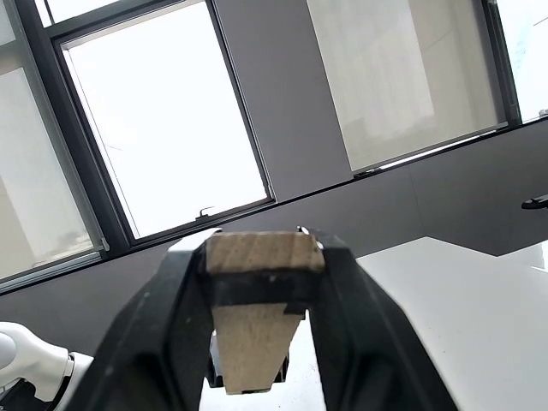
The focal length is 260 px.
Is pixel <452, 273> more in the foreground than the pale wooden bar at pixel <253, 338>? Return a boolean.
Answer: False
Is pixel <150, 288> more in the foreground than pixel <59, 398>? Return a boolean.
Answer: True
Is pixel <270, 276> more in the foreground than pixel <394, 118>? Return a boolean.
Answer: True
